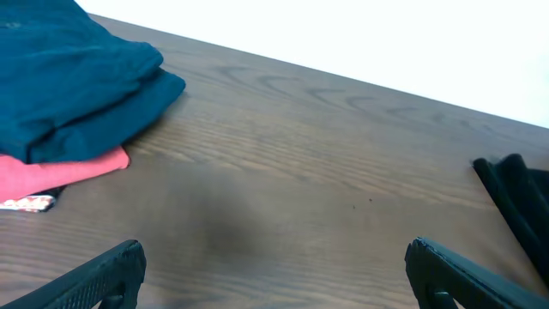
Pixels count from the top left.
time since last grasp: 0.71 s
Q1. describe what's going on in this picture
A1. a wood-grain tabletop takes up most of the view, with a plain white background behind it. a stack of folded cloth sits on the left, with teal on top and pink under it, and some dark fabric is partly in view on the right. black gripper fingers poke in from the bottom.

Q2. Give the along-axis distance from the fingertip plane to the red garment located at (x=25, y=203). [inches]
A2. 7.1

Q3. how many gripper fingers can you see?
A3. two fingers

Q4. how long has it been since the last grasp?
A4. 0.71 s

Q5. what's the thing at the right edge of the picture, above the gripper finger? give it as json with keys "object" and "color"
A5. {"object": "cloth", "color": "very dark, nearly black"}

